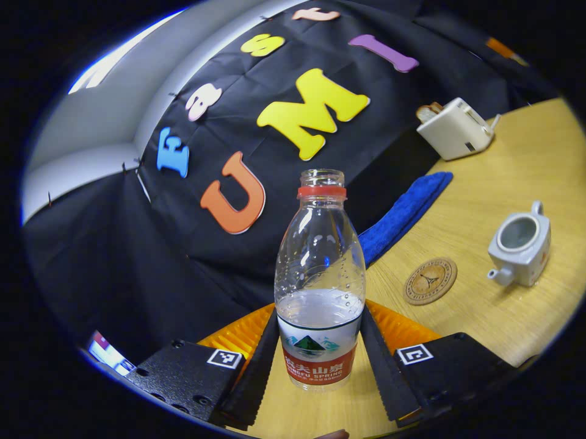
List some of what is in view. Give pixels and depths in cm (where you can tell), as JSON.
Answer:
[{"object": "water bottle", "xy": [320, 274]}, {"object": "coaster", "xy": [431, 281], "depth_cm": 21.5}]

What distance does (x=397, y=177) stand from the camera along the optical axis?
0.535 metres

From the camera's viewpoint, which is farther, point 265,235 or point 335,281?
point 265,235

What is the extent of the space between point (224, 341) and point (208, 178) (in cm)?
78.5

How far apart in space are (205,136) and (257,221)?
19.98 inches

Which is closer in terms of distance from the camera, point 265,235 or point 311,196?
point 311,196

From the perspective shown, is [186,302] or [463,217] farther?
[186,302]

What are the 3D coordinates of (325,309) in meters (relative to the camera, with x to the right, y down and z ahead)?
(0.016, 0.056, 0.094)

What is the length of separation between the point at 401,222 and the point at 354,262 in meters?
0.402

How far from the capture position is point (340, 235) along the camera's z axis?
10.0 cm

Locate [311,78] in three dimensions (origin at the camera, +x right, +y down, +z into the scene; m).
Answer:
(0.042, -0.592, 0.530)

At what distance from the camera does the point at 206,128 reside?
722 mm

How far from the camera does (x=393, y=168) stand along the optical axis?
53.0 cm

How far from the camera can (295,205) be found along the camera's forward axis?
2.071 ft

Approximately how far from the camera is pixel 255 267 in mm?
729

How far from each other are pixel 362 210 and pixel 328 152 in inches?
9.46

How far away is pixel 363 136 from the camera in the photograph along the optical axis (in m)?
0.531

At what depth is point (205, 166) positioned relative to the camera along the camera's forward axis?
0.748 metres
